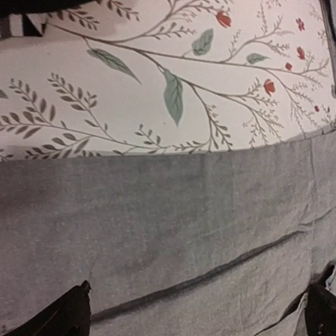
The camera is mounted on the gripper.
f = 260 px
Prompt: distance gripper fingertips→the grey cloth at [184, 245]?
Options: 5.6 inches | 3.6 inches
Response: 3.6 inches

